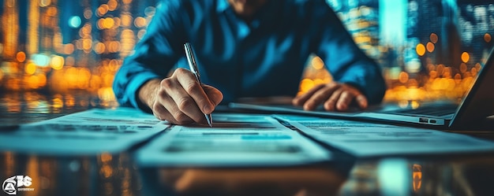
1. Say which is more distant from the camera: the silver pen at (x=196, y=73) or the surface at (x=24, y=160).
silver pen at (x=196, y=73)
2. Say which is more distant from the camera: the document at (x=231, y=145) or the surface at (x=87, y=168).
document at (x=231, y=145)
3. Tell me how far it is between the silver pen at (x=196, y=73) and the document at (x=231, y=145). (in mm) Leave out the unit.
214
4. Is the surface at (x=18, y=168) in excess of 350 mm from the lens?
yep
